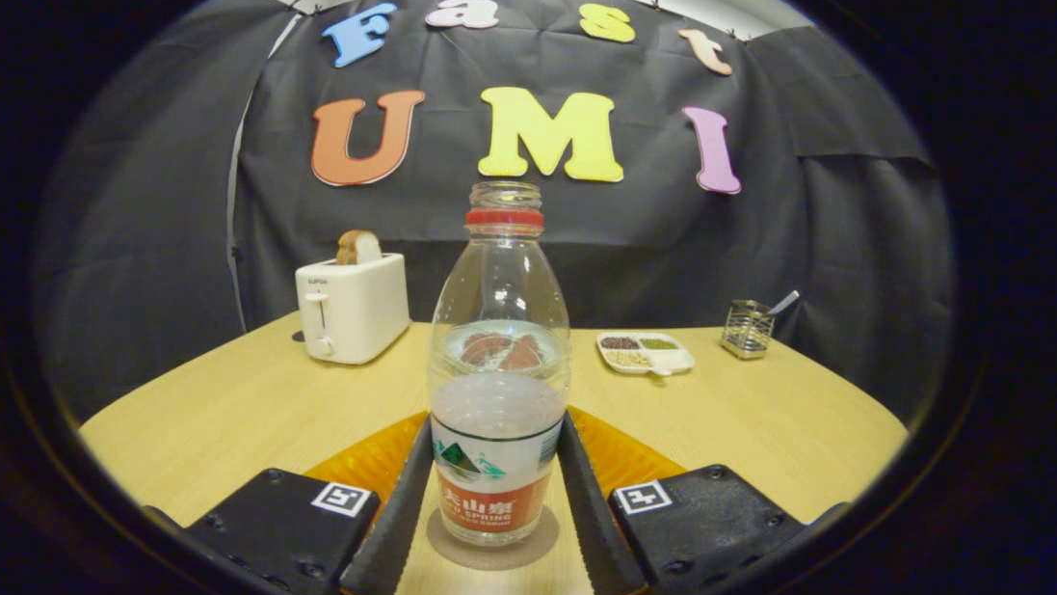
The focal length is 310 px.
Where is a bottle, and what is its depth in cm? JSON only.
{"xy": [499, 348], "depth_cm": 9.7}
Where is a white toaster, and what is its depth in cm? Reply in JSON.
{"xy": [354, 293], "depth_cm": 41.9}
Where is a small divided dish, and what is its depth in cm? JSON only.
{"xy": [641, 353], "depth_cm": 46.2}
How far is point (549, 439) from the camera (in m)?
0.101
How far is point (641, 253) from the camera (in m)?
0.687
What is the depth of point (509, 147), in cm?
66.8
